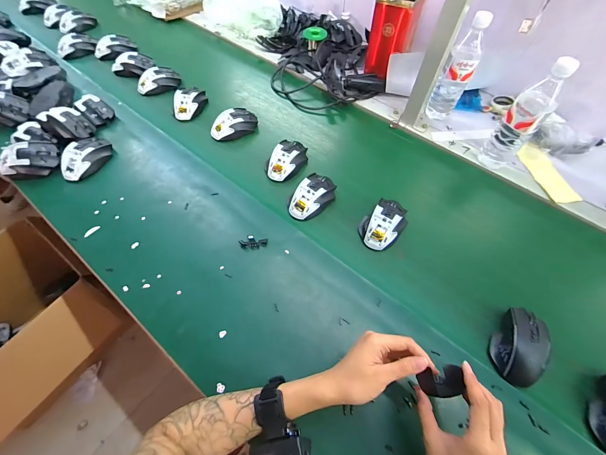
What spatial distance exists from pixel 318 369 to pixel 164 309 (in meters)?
0.264

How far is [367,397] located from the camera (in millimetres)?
313

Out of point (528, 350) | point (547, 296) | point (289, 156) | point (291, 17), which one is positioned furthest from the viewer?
point (291, 17)

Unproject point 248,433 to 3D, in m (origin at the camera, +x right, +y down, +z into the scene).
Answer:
(-0.066, 0.249, 0.342)

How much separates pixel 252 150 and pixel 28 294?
1133mm

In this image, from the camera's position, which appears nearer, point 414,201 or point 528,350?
point 528,350

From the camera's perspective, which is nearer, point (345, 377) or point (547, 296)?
point (345, 377)

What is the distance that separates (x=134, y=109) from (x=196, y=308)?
571 mm

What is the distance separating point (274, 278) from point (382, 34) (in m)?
0.675

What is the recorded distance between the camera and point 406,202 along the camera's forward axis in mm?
672

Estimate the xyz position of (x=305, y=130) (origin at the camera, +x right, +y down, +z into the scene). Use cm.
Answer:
(0.7, -24.3, 70.6)

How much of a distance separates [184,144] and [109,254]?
0.996 ft

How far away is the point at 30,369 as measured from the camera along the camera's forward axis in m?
0.790

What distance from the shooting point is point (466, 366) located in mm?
325

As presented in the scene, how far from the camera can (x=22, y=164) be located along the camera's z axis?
581mm

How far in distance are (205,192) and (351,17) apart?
76.3 cm

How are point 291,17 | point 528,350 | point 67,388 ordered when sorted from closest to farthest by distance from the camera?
point 528,350, point 291,17, point 67,388

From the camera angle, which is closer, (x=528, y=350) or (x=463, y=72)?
(x=528, y=350)

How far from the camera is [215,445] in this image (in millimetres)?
336

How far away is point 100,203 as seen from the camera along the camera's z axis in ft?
1.873

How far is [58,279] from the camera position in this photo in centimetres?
111.5

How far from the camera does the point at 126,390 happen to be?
3.473ft

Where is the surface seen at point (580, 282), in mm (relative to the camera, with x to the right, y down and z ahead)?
(616, 123, 626)
